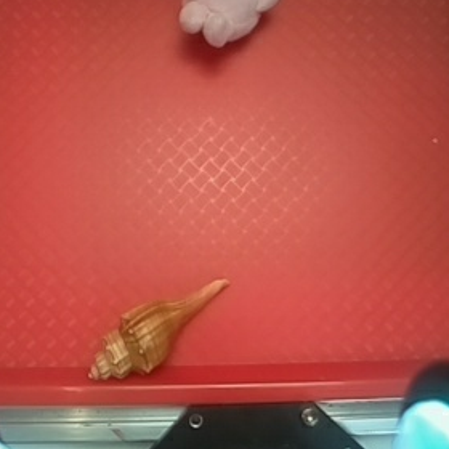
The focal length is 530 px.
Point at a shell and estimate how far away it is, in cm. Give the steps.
Location: (138, 345)
Edge pixels: (135, 309), (173, 341)
Apparent size = √((173 - 135)² + (341 - 309)²) = 50 px
Physical size ≈ 2.5 cm
Distance from the camera = focal length · physical size / apparent size = 530 · 2.5 / 50 = 26.5 cm
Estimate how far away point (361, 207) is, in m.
0.30
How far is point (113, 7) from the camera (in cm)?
30.4
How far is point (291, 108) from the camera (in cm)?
30.0
